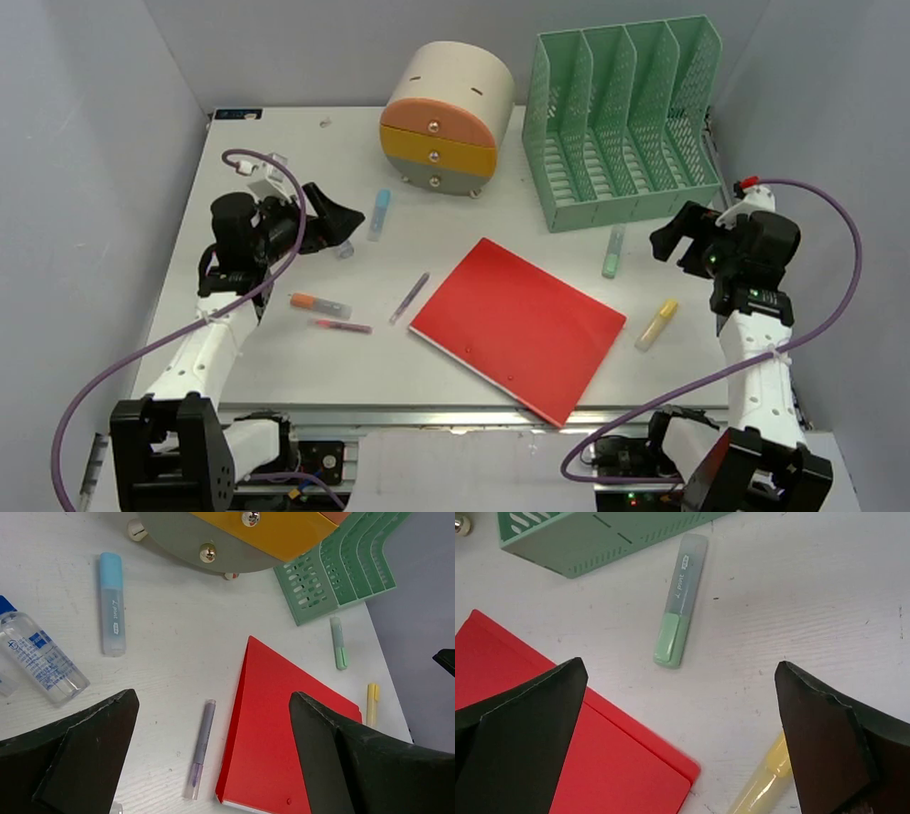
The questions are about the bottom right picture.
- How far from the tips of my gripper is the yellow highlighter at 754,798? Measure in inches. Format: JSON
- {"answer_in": 6.5}
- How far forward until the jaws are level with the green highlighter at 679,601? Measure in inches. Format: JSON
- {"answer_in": 5.1}
